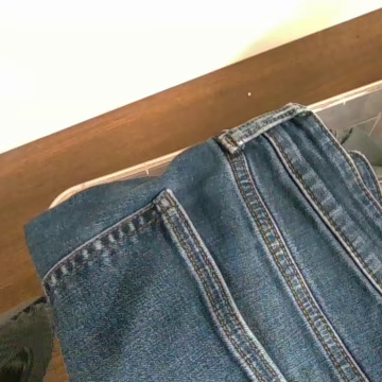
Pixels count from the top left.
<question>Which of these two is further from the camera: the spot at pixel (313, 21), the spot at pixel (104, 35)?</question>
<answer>the spot at pixel (313, 21)</answer>
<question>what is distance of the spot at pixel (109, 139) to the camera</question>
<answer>41.5 centimetres</answer>
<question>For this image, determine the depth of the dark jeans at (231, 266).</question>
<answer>20.9 centimetres</answer>
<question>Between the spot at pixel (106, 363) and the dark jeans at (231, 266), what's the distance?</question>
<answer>8.6 centimetres</answer>
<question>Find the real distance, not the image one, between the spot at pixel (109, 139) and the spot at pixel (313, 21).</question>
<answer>31.7 centimetres</answer>
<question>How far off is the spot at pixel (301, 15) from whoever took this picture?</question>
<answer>43.8 centimetres</answer>
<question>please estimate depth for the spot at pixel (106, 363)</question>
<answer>18.3 centimetres</answer>
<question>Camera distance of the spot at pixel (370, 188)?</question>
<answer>22.0 centimetres</answer>
